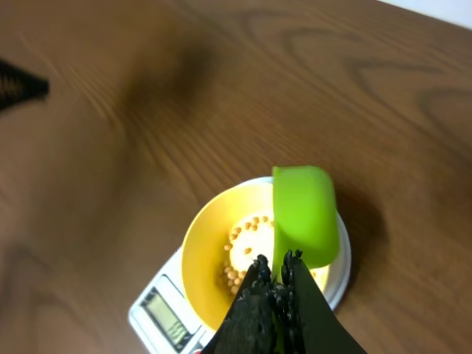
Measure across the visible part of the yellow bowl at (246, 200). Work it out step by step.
Actual size ≈ 10.3 cm
Edges: (191, 305), (247, 185)
Apparent size = √((247 - 191)² + (305 - 185)²) = 132 px
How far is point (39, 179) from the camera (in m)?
0.468
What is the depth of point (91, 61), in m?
0.545
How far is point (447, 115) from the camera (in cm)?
32.9
